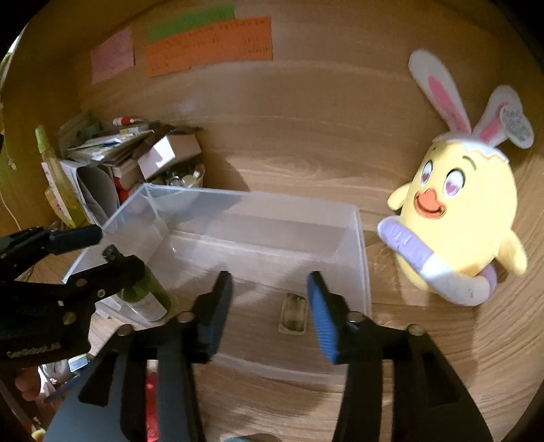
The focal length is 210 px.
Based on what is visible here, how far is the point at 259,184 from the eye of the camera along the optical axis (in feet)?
1.081

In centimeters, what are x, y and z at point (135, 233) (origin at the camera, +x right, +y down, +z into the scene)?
(-16.6, 1.0, 22.4)

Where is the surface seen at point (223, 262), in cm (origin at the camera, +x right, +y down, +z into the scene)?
(-5.3, 4.4, 24.4)

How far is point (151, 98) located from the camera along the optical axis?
10.43 inches

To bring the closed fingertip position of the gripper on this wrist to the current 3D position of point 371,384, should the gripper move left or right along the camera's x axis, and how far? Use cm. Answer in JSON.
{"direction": "right", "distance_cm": 2.8}

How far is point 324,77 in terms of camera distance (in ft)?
0.662

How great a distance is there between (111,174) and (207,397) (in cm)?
31.4

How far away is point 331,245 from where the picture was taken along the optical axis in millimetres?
235

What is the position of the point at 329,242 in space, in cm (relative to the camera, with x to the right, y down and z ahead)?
(7.0, 1.9, 23.3)

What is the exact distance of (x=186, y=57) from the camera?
21.2cm

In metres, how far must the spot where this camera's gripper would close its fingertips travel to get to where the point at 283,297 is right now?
0.089

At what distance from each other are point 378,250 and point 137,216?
0.315 metres

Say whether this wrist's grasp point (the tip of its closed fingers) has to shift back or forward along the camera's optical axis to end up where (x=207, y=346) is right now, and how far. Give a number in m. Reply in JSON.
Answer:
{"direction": "back", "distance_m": 0.061}

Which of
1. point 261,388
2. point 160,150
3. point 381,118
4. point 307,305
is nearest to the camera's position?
point 261,388

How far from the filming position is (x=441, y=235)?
141 millimetres

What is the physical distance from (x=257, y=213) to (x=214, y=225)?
0.062 m

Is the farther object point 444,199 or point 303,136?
point 303,136

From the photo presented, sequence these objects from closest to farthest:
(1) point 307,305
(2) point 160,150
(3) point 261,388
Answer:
(3) point 261,388
(1) point 307,305
(2) point 160,150

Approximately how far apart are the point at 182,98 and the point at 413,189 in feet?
1.112

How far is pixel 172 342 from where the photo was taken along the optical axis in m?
0.063

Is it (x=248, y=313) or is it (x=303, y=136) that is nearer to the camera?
(x=248, y=313)

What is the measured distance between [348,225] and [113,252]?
21.9 cm

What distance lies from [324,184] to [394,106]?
155 millimetres

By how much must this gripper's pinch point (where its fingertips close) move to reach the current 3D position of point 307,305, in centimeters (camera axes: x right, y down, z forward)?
(3.6, 4.0, 5.8)

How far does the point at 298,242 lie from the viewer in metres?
0.244

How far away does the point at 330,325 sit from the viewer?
7.3cm
